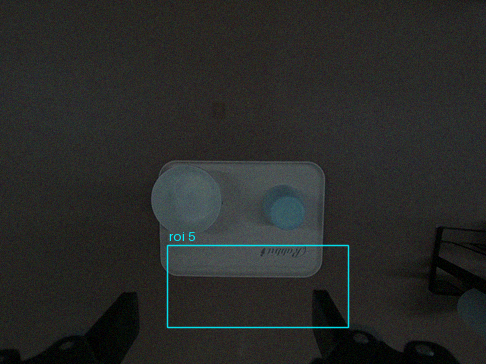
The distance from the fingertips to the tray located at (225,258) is 0.41 m.
